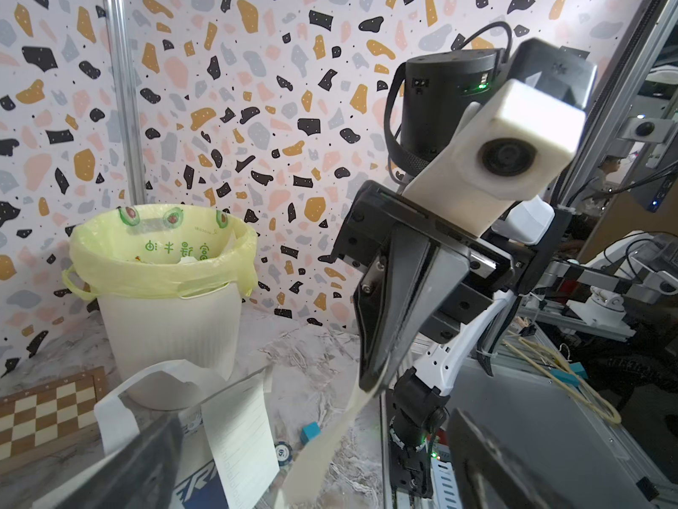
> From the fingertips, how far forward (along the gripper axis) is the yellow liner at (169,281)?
28.2 centimetres
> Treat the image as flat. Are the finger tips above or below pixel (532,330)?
below
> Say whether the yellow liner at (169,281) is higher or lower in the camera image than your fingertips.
higher
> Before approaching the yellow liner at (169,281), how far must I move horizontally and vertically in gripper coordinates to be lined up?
left: 20.3 centimetres, then down: 11.1 centimetres
